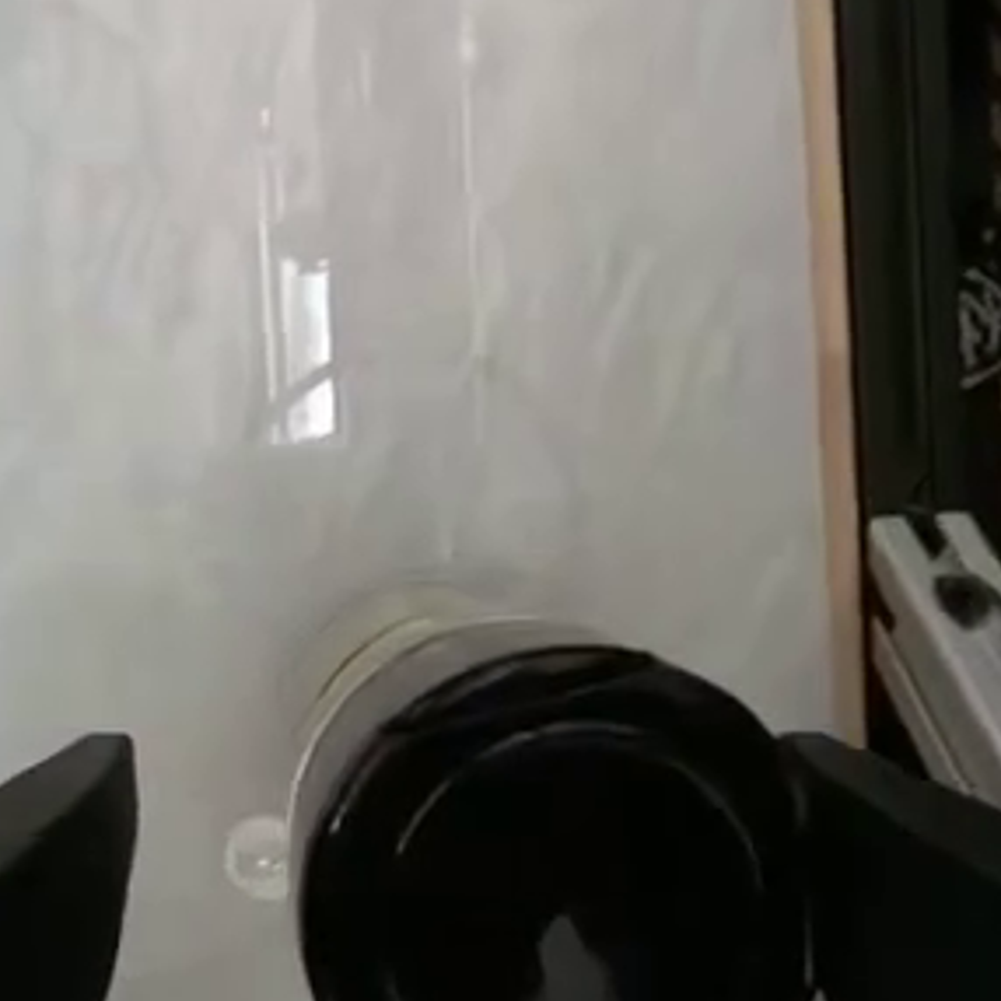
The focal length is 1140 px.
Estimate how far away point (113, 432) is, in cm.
19.2
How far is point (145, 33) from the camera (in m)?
0.19
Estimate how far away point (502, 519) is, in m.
0.20
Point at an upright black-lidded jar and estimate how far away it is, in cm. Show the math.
Location: (554, 904)
Endpoints: (310, 972), (799, 850)
Size in pixels = √((799 - 310)² + (972 - 850)²) = 504 px
Real size ≈ 4.2 cm
Depth = focal length · real size / size in pixels = 1140 · 4.2 / 504 = 9.5 cm
